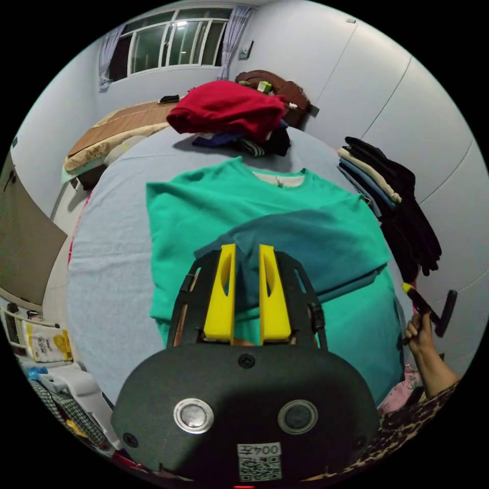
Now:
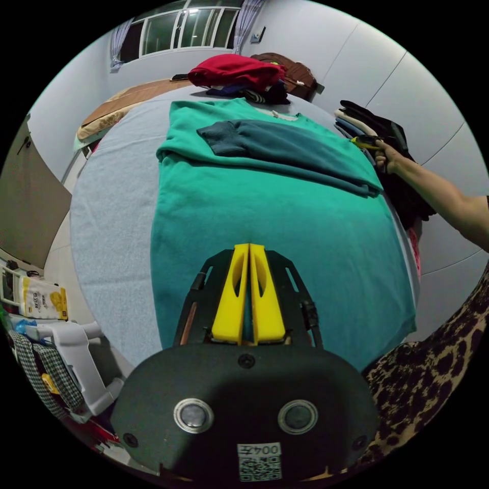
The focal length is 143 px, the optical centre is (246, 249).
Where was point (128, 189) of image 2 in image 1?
[135, 350]
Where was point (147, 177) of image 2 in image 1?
[150, 336]
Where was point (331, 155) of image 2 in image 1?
[347, 247]
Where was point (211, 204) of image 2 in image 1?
hidden
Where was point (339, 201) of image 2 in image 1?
[349, 311]
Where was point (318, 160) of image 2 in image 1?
[335, 272]
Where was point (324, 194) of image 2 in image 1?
[335, 314]
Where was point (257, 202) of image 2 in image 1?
hidden
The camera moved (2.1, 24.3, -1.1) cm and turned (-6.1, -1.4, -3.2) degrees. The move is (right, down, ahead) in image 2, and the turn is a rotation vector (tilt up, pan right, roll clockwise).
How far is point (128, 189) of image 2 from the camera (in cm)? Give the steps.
In image 1: (135, 350)
Lens distortion: too large to triangulate
Depth ≈ 18.8 cm
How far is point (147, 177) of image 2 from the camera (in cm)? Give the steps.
In image 1: (150, 336)
Lens distortion: too large to triangulate
Depth ≈ 20.3 cm
